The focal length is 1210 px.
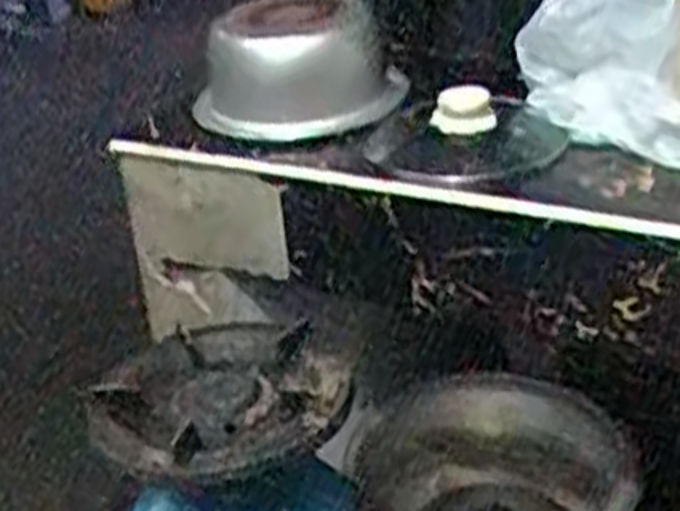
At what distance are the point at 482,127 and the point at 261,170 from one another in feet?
0.690

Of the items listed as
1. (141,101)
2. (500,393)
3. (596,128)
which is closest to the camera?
(596,128)

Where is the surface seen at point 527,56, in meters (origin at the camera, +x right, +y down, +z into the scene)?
(0.173, -0.184, 1.134)

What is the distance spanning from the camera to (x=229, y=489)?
95.7 cm

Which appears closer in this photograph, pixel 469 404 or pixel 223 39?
pixel 223 39

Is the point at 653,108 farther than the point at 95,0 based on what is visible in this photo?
No

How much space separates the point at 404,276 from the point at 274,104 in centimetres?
22.1

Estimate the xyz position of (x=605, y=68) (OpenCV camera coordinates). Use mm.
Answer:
(244, -173, 1134)

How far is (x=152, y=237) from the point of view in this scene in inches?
50.08

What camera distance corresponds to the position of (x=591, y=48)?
1.160 metres

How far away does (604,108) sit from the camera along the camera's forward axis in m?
1.108

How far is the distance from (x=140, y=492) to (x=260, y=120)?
1.294 feet

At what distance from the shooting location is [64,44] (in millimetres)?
1275

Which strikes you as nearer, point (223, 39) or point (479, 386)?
point (223, 39)

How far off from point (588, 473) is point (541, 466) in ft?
0.236

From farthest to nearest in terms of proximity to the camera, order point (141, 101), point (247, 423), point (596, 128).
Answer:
1. point (141, 101)
2. point (596, 128)
3. point (247, 423)

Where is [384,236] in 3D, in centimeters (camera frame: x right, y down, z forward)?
(4.1, -1.8, 111.0)

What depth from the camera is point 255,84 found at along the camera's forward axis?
1207 millimetres

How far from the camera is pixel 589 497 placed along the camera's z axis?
1524 mm

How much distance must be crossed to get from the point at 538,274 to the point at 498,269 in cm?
3.9

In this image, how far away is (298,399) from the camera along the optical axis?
98.3cm

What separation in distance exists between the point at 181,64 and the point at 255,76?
90 millimetres

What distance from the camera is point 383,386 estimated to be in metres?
1.273
